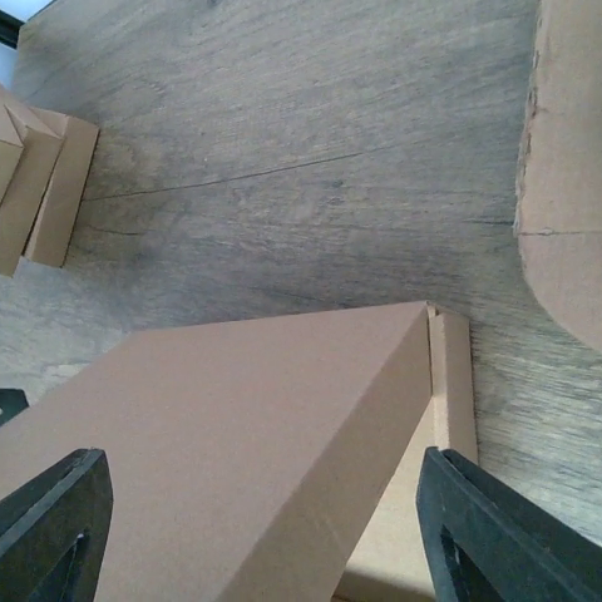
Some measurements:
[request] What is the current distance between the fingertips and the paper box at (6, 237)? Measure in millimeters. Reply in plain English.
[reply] Close to 401 mm.
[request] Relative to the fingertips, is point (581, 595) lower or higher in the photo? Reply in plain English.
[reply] In the photo, point (581, 595) appears lower than the fingertips.
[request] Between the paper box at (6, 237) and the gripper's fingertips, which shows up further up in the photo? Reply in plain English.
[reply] In the photo, the paper box at (6, 237) appears further up.
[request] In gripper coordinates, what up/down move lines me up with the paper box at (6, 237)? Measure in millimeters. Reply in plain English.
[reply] Shift 57 mm down.
